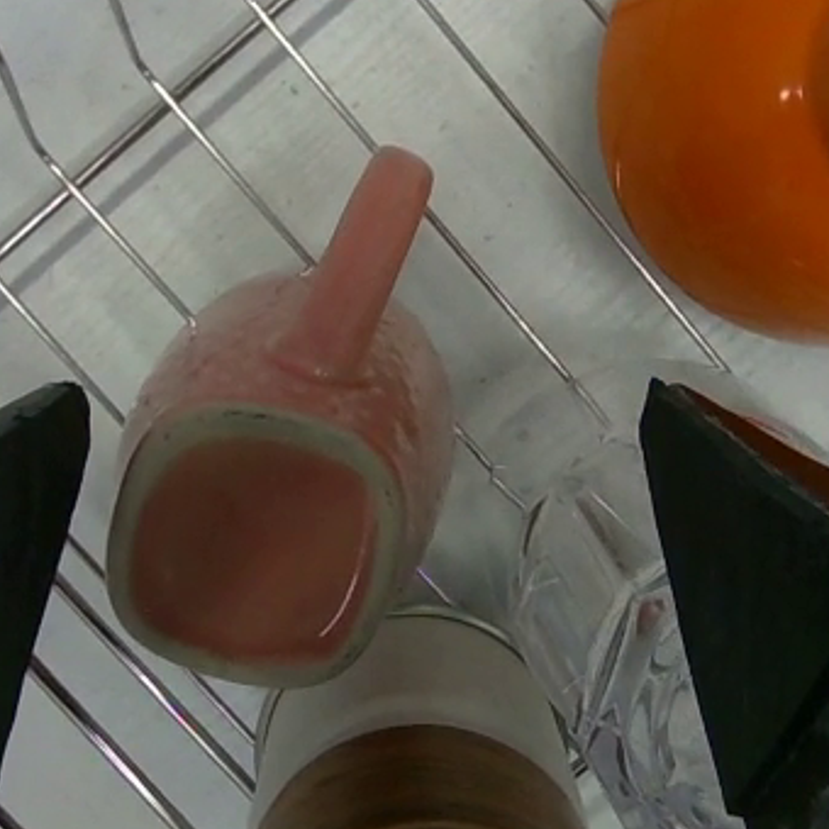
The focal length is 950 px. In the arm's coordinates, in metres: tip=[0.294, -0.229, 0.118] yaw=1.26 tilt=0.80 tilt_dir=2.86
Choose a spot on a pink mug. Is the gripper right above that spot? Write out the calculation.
Pink mug: at (286, 444)
Going straight down, the gripper lands at: (355, 439)
Offset right in the image ≈ -0.009 m
Offset up in the image ≈ 0.000 m
Image right, in the arm's axes = (cos(yaw), sin(yaw)) = (cos(1.26), sin(1.26)) = (0.306, 0.952)
Image up, in the arm's axes = (-sin(yaw), cos(yaw)) = (-0.952, 0.306)
Move = offset right × image right + offset up × image up = -0.009 × (0.306, 0.952) + 0.000 × (-0.952, 0.306) = (-0.003, -0.009) m
Target = tip + move = (0.294, -0.229) + (-0.003, -0.009) = (0.291, -0.238) m
Distance to move = √((-0.003)² + (-0.009)²) = 0.009 m
Lined up (within 0.02 m)? 0.009 < 0.02, so yes
